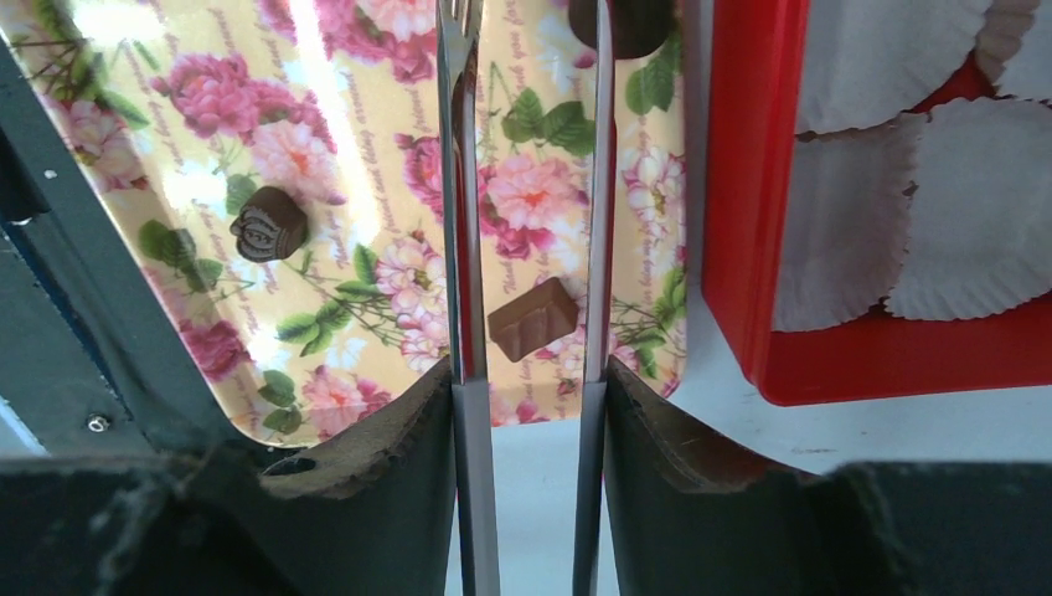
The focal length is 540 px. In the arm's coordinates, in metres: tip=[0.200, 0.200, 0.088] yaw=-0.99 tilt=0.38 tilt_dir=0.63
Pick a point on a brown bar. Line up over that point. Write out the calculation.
Brown bar: pixel (535, 319)
Going straight down, the gripper lands at: (533, 249)
Offset right in the picture ≈ 0.001 m
Offset up in the picture ≈ -0.026 m
Picture right, in the arm's axes = (cos(yaw), sin(yaw)) = (cos(-0.99), sin(-0.99)) = (0.549, -0.836)
Picture up, in the arm's axes = (-sin(yaw), cos(yaw)) = (0.836, 0.549)
Move = offset right × picture right + offset up × picture up = 0.001 × (0.549, -0.836) + (-0.026) × (0.836, 0.549) = (-0.021, -0.015) m
Goal = tip + move = (0.200, 0.200) + (-0.021, -0.015) = (0.179, 0.185) m
Length of the move = √((-0.021)² + (-0.015)²) = 0.026 m
Lined up already (within 0.02 m)? 0.026 ≥ 0.02, so no
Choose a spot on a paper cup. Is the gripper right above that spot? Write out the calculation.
Paper cup: pixel (976, 267)
Going straight down, the gripper lands at: (533, 249)
Offset right in the picture ≈ 0.179 m
Offset up in the picture ≈ -0.006 m
Picture right, in the arm's axes = (cos(yaw), sin(yaw)) = (cos(-0.99), sin(-0.99)) = (0.549, -0.836)
Picture up, in the arm's axes = (-sin(yaw), cos(yaw)) = (0.836, 0.549)
Move = offset right × picture right + offset up × picture up = 0.179 × (0.549, -0.836) + (-0.006) × (0.836, 0.549) = (0.093, -0.153) m
Goal = tip + move = (0.200, 0.200) + (0.093, -0.153) = (0.293, 0.047) m
Length of the move = √(0.093² + (-0.153)²) = 0.179 m
Lined up (within 0.02 m)? 0.179 ≥ 0.02, so no
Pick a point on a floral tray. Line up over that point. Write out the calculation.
Floral tray: pixel (213, 98)
Going straight down, the gripper lands at: (533, 249)
Offset right in the picture ≈ -0.113 m
Offset up in the picture ≈ 0.061 m
Picture right, in the arm's axes = (cos(yaw), sin(yaw)) = (cos(-0.99), sin(-0.99)) = (0.549, -0.836)
Picture up, in the arm's axes = (-sin(yaw), cos(yaw)) = (0.836, 0.549)
Move = offset right × picture right + offset up × picture up = -0.113 × (0.549, -0.836) + 0.061 × (0.836, 0.549) = (-0.011, 0.128) m
Goal = tip + move = (0.200, 0.200) + (-0.011, 0.128) = (0.189, 0.328) m
Length of the move = √((-0.011)² + 0.128²) = 0.128 m
Lined up already (within 0.02 m)? 0.128 ≥ 0.02, so no
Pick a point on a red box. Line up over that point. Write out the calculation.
Red box: pixel (882, 356)
Going straight down, the gripper lands at: (533, 249)
Offset right in the picture ≈ 0.130 m
Offset up in the picture ≈ -0.028 m
Picture right, in the arm's axes = (cos(yaw), sin(yaw)) = (cos(-0.99), sin(-0.99)) = (0.549, -0.836)
Picture up, in the arm's axes = (-sin(yaw), cos(yaw)) = (0.836, 0.549)
Move = offset right × picture right + offset up × picture up = 0.130 × (0.549, -0.836) + (-0.028) × (0.836, 0.549) = (0.048, -0.124) m
Goal = tip + move = (0.200, 0.200) + (0.048, -0.124) = (0.248, 0.076) m
Length of the move = √(0.048² + (-0.124)²) = 0.133 m
Lined up already (within 0.02 m)? 0.133 ≥ 0.02, so no
